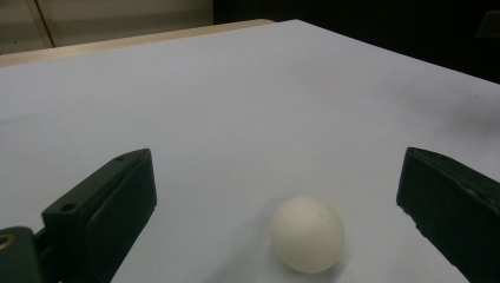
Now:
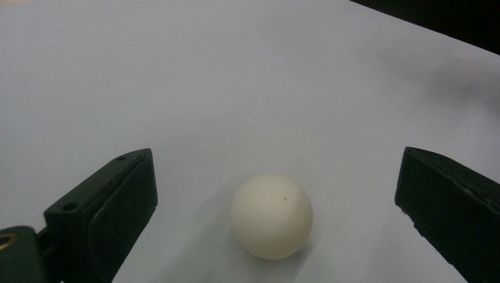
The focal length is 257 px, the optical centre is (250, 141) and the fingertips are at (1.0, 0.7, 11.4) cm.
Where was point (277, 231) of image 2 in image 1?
[314, 245]
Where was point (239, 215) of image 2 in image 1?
[280, 230]
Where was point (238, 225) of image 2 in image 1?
[279, 239]
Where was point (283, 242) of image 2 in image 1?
[319, 255]
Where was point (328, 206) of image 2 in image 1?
[357, 230]
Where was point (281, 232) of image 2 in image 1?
[317, 246]
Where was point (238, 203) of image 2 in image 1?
[278, 220]
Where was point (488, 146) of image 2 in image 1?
out of view
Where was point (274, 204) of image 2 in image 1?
[310, 221]
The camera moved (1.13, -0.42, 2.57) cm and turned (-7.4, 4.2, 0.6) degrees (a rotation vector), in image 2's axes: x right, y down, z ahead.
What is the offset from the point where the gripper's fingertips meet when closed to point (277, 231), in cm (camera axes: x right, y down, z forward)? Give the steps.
In image 1: (314, 245)
Lens distortion: small
Corrected for the turn = (314, 245) rotated by (7.4, -4.2, -0.6) degrees = (293, 206)
Shift in y = 206 − 231 = -25 px
Pixels from centre = 206 − 141 = 65 px
Depth = (focal length × move down − pixels from centre × move ahead) / shift = (257 × (-0.42) − 65 × 2.57) / (-25) = (-107.94 − 167.05) / (-25) = -274.99 / (-25) = 11.0 cm
Right of the camera = (x − centre x) × depth / focal length = (277 − 250) × 11.0 / 257 = 1.2 cm
Down from the camera = (y − centre y) × depth / focal length = (231 − 141) × 11.0 / 257 = 3.9 cm
Offset = (right, down, depth) − fingertips = (1.2, 3.9, 11.0) − (1.0, 0.7, 11.4) = (0.2, 3.2, -0.4) cm
Would the fingertips close on that exact spot? no
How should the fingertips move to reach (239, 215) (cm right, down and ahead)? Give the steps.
In image 1: (280, 230)
Lens distortion: small
Corrected for the turn = (280, 230) rotated by (7.4, -4.2, -0.6) degrees = (261, 194)
Shift in x = 261 − 239 = 22 px
Pixels from centre = 261 − 250 = 11 px
Depth = (focal length × move right − pixels from centre × move ahead) / shift = (257 × 1.13 − 11 × 2.57) / 22 = (290.41 − 28.27) / 22 = 262.14 / 22 = 11.9 cm
Right of the camera = (x − centre x) × depth / focal length = (239 − 250) × 11.9 / 257 = -0.5 cm
Down from the camera = (y − centre y) × depth / focal length = (215 − 141) × 11.9 / 257 = 3.4 cm
Offset = (right, down, depth) − fingertips = (-0.5, 3.4, 11.9) − (1.0, 0.7, 11.4) = (-1.5, 2.7, 0.5) cm
Would the fingertips close on that exact spot? no
